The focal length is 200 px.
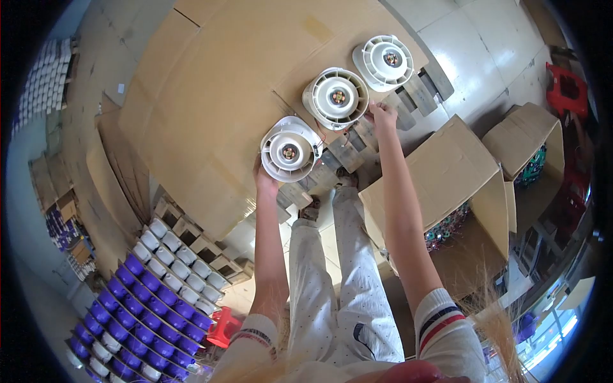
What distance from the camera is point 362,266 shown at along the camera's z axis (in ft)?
1.66

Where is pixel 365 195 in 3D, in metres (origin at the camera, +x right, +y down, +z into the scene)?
(0.179, 0.015, 0.577)

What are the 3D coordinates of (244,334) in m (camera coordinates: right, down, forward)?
(-0.086, 0.201, 0.209)

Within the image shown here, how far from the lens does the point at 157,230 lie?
101.0 centimetres

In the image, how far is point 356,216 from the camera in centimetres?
75.3

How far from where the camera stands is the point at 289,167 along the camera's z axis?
0.46 m

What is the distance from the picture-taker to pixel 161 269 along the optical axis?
0.94m

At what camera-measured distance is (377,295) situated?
43.9 cm

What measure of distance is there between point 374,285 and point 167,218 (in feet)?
4.60

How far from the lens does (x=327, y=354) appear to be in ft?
1.22

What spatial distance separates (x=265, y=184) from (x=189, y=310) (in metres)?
1.08

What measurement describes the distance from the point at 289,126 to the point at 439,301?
412 mm

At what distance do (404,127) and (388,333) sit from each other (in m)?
0.67

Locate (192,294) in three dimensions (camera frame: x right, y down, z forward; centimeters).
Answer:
(-75.3, 69.2, 100.7)

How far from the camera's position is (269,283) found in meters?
0.34

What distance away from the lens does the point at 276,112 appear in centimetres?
45.4

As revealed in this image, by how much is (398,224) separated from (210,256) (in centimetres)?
141.2

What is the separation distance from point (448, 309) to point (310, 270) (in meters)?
0.51
